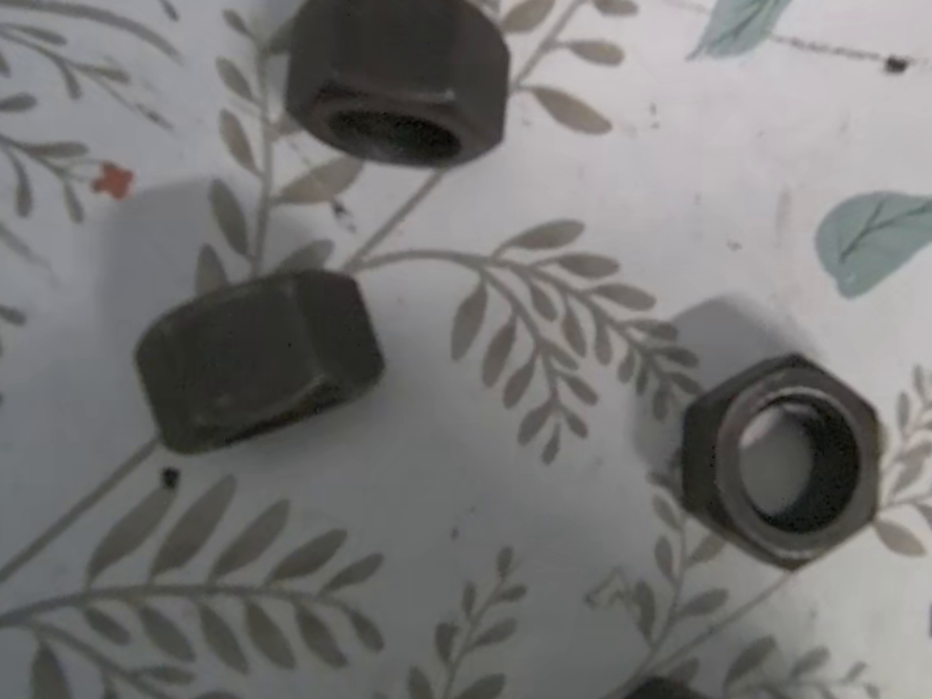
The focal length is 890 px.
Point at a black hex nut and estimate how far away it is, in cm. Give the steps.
Position in the image: (791, 535)
Endpoints: (734, 378), (830, 548)
Size in the image = sqrt((830 - 734)**2 + (548 - 378)**2) = 195 px
True size ~ 2.1 cm
Depth = focal length * true size / size in the image = 890 * 2.1 / 195 = 9.6 cm
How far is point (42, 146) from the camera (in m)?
0.10
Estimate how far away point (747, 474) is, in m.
0.11
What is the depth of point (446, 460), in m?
0.10
